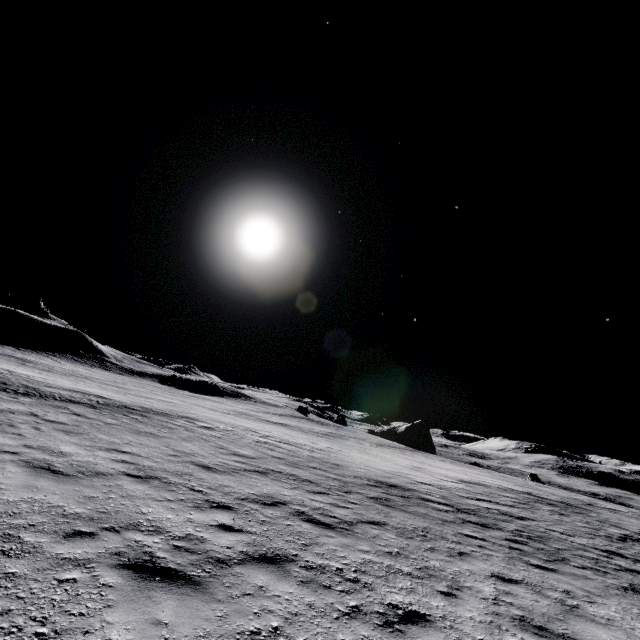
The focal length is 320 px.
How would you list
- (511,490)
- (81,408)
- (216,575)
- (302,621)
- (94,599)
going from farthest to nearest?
(511,490)
(81,408)
(216,575)
(302,621)
(94,599)

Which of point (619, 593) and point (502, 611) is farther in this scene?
point (619, 593)

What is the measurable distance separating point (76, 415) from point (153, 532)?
1000 centimetres

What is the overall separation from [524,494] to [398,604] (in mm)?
26034

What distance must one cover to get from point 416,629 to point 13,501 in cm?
619

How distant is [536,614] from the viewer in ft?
18.0

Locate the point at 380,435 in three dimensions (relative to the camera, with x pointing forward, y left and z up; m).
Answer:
(64.62, -12.22, -23.33)

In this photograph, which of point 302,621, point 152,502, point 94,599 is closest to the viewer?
point 94,599

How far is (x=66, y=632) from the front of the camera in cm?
290

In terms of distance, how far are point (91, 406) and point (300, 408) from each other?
50.8 m

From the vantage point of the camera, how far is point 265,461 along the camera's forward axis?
41.5ft

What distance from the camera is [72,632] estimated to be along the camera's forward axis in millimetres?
2918

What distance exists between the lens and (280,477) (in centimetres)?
1068

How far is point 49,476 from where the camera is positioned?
620 cm

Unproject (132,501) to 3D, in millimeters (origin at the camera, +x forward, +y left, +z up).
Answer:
(6012, 3522, -3410)

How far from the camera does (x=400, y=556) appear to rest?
6.57m

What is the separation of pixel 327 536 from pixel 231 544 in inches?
89.3

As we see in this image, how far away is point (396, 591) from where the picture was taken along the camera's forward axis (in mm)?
5078

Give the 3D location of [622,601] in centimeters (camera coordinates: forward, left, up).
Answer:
(716, -676, -630)

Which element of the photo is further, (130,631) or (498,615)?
(498,615)

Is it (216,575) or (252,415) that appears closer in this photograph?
(216,575)

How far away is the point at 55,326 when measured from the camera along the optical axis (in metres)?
58.7

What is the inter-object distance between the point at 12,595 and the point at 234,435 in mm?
14806
